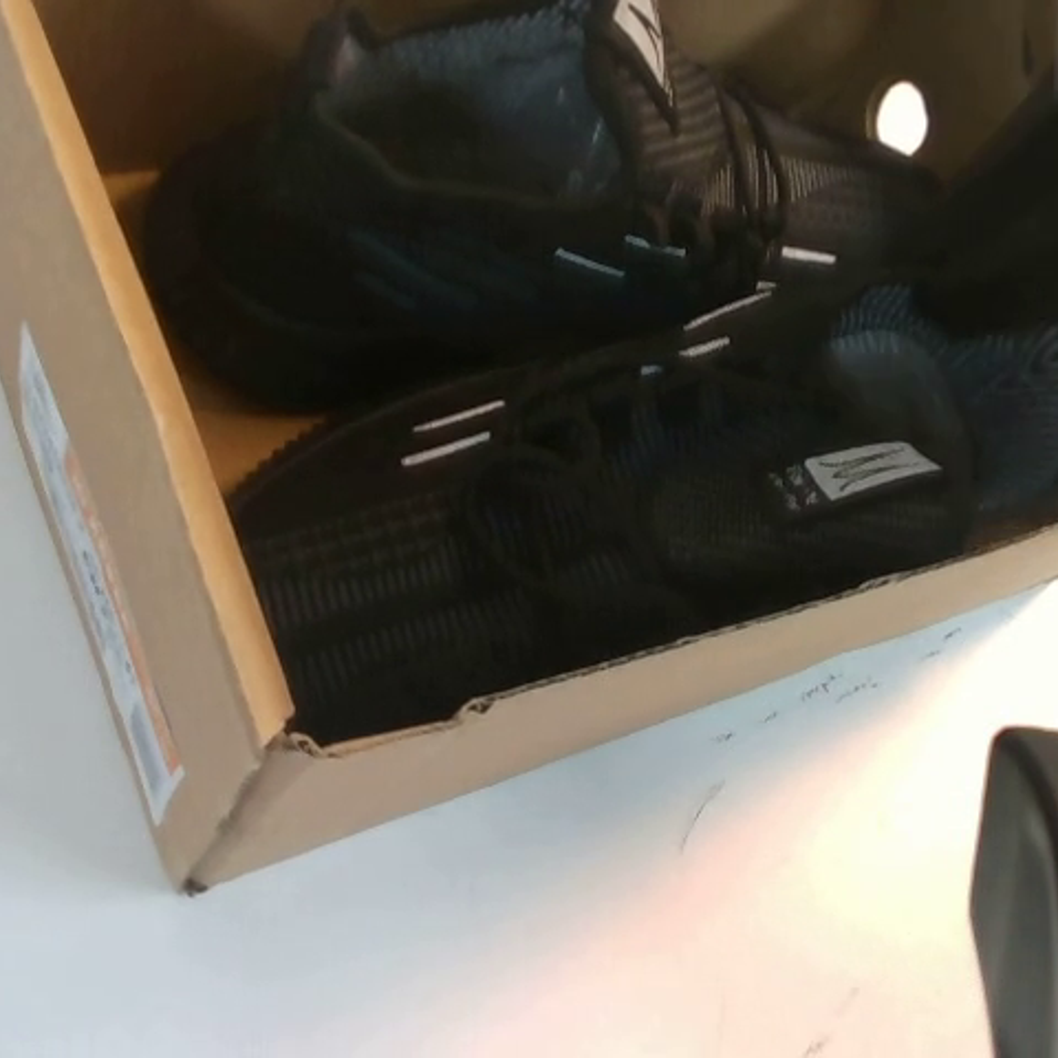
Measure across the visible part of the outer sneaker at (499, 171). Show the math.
Real size ≈ 19.1 cm
Edges: (147, 253), (765, 110)
Size in pixels = √((765 − 147)² + (253 − 110)²) = 634 px
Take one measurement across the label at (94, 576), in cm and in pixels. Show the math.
Real size ≈ 11.4 cm
Edges: (19, 351), (169, 799)
Size in pixels = √((169 − 19)² + (799 − 351)²) = 472 px
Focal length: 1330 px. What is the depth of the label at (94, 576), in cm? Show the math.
Depth = focal length × real size ÷ size in pixels = 1330 × 11.4 ÷ 472 = 32.1 cm
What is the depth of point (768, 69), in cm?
47.4
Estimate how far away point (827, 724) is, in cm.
43.3
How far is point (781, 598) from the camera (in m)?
0.336
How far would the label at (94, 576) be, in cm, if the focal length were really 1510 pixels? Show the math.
Depth = focal length × real size ÷ size in pixels = 1510 × 11.4 ÷ 472 = 36.5 cm
